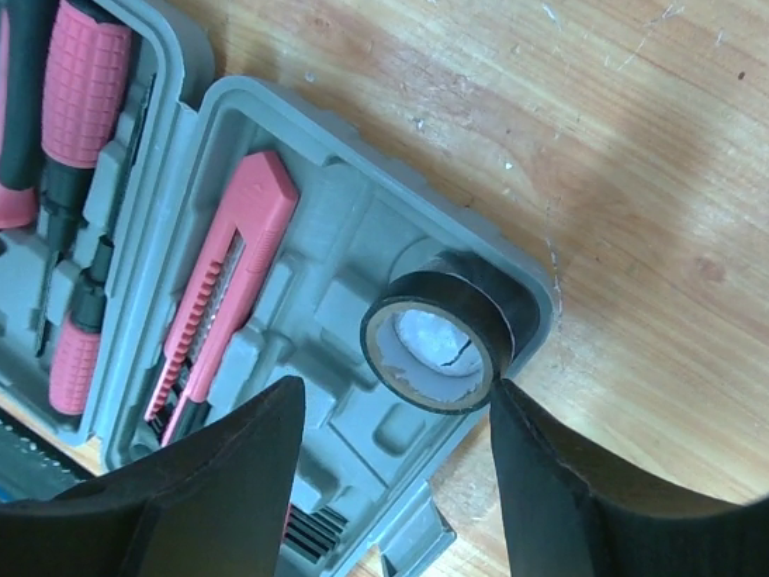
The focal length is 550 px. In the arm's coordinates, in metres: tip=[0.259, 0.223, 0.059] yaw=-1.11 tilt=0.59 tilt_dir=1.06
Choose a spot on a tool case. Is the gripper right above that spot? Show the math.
Tool case: at (369, 224)
Where the gripper would land: (412, 372)
Error right in the image ≈ -0.026 m
Error up in the image ≈ 0.036 m
Image right, in the arm's axes = (cos(yaw), sin(yaw)) = (cos(-1.11), sin(-1.11)) = (0.445, -0.896)
Image up, in the arm's axes = (-sin(yaw), cos(yaw)) = (0.896, 0.445)
Move = error right × image right + error up × image up = -0.026 × (0.445, -0.896) + 0.036 × (0.896, 0.445) = (0.021, 0.039) m
New position = tip + move = (0.259, 0.223) + (0.021, 0.039) = (0.280, 0.262) m
Distance to move = √(0.021² + 0.039²) = 0.044 m
Lined up (within 0.02 m)? 0.044 ≥ 0.02, so no
